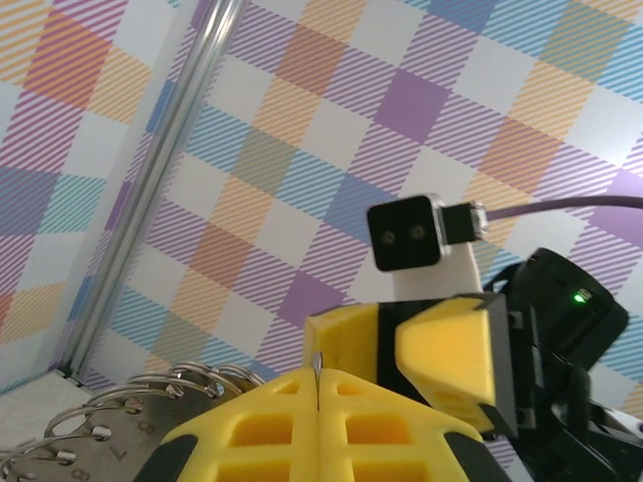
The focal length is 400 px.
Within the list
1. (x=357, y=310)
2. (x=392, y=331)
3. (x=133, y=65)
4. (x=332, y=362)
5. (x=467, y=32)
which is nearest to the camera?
(x=332, y=362)

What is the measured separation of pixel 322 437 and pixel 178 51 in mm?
672

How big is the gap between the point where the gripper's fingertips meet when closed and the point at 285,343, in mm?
591

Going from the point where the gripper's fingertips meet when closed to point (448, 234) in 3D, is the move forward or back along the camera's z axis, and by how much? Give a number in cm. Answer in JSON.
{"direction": "forward", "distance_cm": 13.0}

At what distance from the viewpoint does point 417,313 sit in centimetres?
21.8

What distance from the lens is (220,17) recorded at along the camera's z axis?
626 millimetres

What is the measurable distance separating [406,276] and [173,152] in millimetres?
542

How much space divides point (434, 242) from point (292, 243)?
1.463ft

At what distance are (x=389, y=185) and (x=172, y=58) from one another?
0.388 meters

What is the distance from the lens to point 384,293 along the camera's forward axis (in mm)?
632

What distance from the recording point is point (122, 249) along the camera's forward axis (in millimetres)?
675

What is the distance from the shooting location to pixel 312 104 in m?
0.631

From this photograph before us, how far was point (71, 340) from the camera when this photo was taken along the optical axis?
2.280ft

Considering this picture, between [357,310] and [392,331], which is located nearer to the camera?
[357,310]

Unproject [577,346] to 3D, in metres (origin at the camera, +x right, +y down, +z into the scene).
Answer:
(0.166, 0.067, 0.249)

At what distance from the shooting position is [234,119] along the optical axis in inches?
25.77

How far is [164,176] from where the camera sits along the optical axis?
26.36 inches

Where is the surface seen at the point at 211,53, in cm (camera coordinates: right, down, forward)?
(-16.8, -30.5, 63.3)

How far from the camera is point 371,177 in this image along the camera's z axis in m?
0.623

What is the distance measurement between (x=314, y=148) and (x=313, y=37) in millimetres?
174

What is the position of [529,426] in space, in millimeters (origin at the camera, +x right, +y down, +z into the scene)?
(99, 85, 181)

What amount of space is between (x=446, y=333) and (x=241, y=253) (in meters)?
0.554

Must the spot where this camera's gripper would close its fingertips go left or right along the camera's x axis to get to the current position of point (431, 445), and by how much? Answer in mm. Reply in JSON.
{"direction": "right", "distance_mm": 17}

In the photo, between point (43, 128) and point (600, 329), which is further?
point (43, 128)

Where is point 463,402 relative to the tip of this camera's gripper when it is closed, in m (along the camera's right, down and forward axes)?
(0.053, 0.023, 0.049)

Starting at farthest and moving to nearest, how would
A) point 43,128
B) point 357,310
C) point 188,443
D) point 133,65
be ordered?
point 133,65 → point 43,128 → point 357,310 → point 188,443
